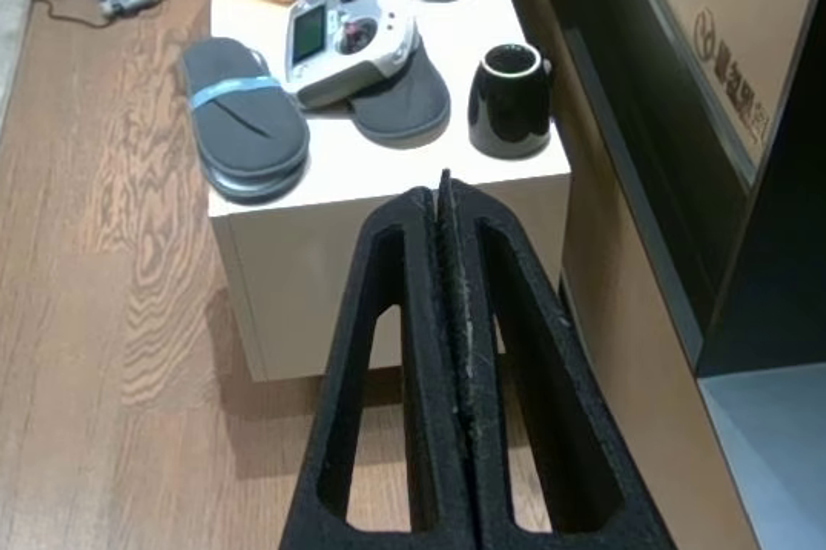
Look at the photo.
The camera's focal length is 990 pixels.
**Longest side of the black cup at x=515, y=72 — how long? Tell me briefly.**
Around 118 mm long.

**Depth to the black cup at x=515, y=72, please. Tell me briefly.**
1033 mm.

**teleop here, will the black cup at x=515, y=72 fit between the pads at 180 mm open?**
yes

